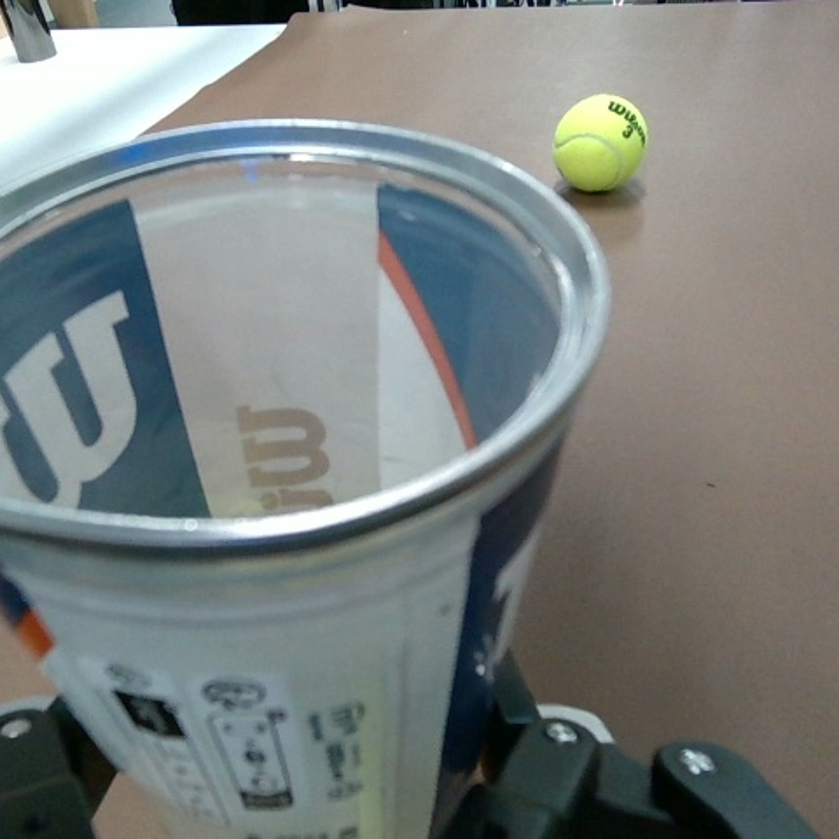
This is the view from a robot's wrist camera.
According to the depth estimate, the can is 16 centimeters from the camera.
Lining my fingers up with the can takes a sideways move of 2 centimeters left.
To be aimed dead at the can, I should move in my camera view up.
